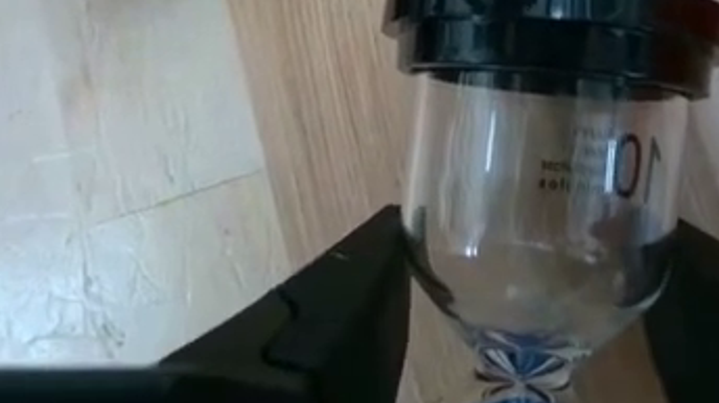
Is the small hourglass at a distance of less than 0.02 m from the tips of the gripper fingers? no
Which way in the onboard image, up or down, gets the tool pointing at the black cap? up
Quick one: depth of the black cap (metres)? 0.078
